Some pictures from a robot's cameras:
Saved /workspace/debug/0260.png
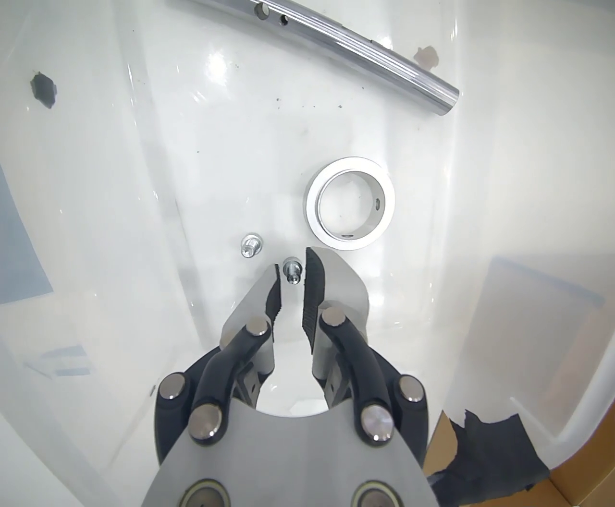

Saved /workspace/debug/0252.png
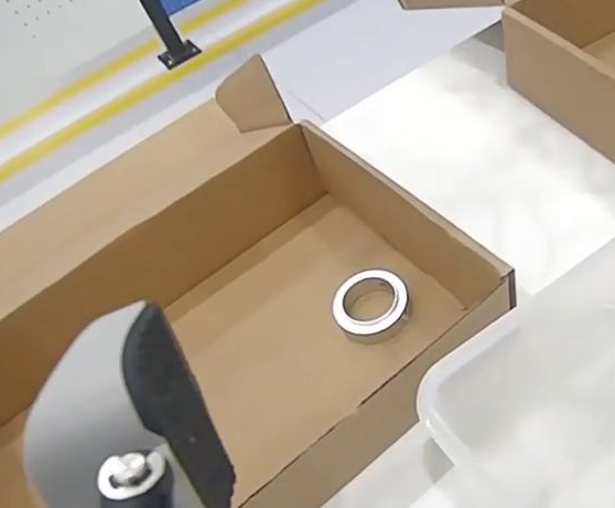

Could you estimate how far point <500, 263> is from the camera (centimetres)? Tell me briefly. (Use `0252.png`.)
27.3 centimeters from the camera.
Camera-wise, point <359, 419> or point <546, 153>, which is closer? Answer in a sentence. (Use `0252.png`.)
I'd say point <359, 419>.
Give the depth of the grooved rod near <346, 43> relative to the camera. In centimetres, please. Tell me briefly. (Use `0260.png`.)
Roughly 10.0 centimeters.
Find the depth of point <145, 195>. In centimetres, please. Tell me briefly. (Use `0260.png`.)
Looks like 12.8 centimeters.
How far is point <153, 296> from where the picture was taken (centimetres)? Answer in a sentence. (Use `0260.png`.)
It's roughly 14.9 centimeters from the lens.
